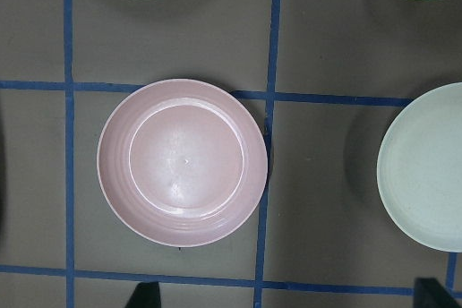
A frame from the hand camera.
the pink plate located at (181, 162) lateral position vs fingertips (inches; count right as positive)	-4
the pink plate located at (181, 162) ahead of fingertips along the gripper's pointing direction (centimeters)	35
